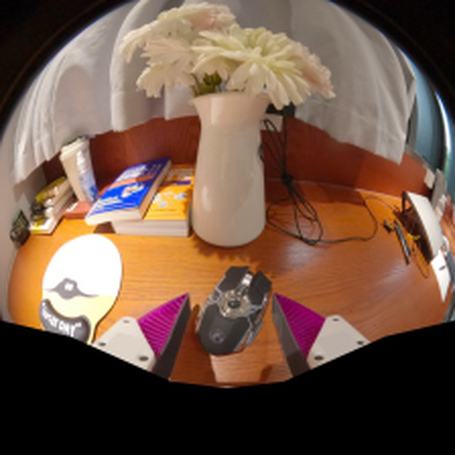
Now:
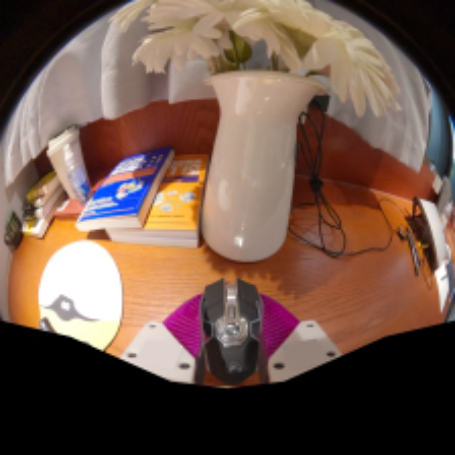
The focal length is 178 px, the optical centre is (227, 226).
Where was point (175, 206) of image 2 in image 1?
[170, 202]
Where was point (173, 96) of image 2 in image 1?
[169, 114]
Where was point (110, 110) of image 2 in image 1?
[119, 124]
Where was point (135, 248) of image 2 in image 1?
[135, 239]
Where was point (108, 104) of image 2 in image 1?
[117, 119]
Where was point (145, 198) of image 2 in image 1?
[145, 195]
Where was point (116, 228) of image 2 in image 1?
[120, 220]
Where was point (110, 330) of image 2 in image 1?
[107, 303]
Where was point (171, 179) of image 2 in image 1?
[168, 183]
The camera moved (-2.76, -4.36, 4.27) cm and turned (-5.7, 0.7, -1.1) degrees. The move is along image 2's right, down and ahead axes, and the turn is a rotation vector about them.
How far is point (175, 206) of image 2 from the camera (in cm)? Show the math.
Match in image 1: (170, 202)
Lens distortion: small
With the camera's turn undone = (170, 202) rotated by (5.7, -0.7, 1.1) degrees = (167, 182)
Shift in y = 182 - 206 = -24 px
Pixels from centre = 182 - 226 = -44 px
Depth = (focal length * move down - pixels from centre * move ahead) / shift = (178 * (-4.36) - (-44) * 4.27) / (-24) = (-776.08 - (-187.88)) / (-24) = -588.2 / (-24) = 24.5 cm
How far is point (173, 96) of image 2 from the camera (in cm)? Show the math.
Match in image 1: (169, 114)
Lens distortion: too large to triangulate
Depth by eye ≈ 19.1 cm
